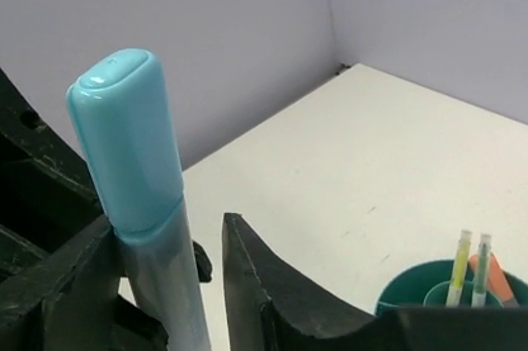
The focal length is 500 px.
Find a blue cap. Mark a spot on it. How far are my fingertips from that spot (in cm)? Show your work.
Where the fingertips would meet: at (170, 225), depth ≈ 14.9 cm
Blue cap: at (118, 100), depth ≈ 10.6 cm
Forward = object depth − fingertip depth = 10.6 − 14.9 = -4.3 cm
Right of the fingertips ≈ -0.9 cm
Down from the fingertips ≈ -3.2 cm
Total distance = √(forward² + right² + down²) = √((-4.3)² + (-0.9)² + (-3.2)²) = 5.4 cm
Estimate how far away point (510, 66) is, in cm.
68.9
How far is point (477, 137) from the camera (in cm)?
73.1
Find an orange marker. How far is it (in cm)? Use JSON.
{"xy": [499, 285], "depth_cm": 44.9}
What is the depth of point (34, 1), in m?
0.697
